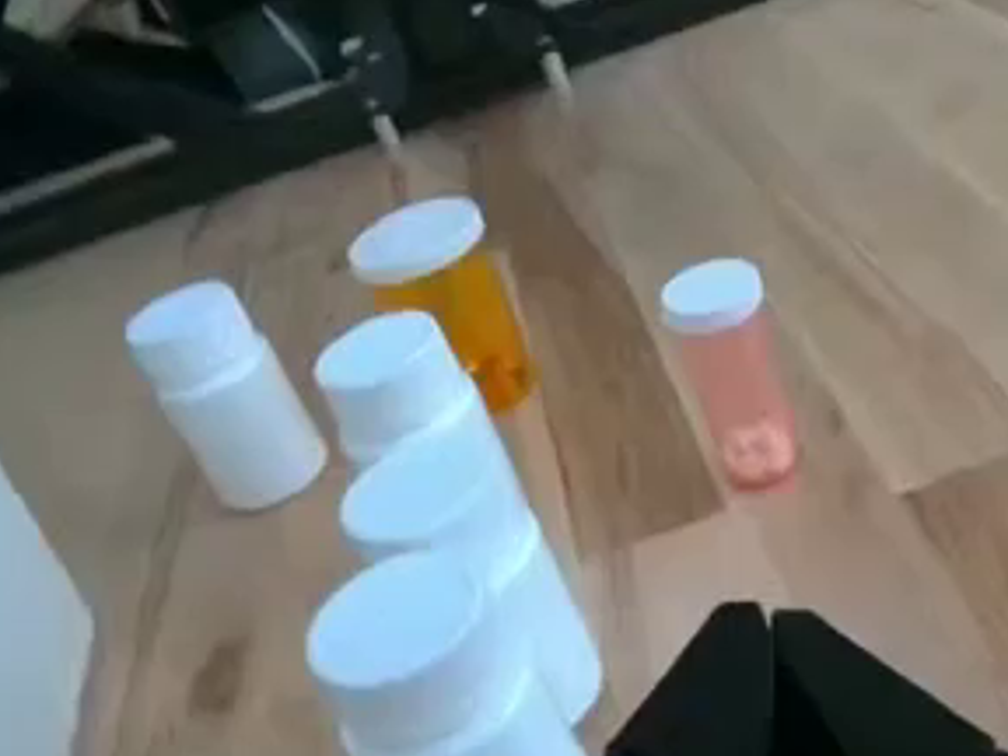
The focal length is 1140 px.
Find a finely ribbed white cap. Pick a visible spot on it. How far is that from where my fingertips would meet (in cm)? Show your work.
Where the fingertips would meet: pixel (782, 649), depth ≈ 10.9 cm
Finely ribbed white cap: pixel (386, 369), depth ≈ 29.1 cm
Ahead = object depth − fingertip depth = 29.1 − 10.9 = 18.2 cm
Right of the fingertips ≈ -8.4 cm
Down from the fingertips ≈ -4.1 cm
Distance = √(ahead² + right² + down²) = √(18.2² + (-8.4)² + (-4.1)²) = 20.5 cm
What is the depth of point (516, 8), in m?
0.67
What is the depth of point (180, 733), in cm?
31.1
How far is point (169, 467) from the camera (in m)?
0.43
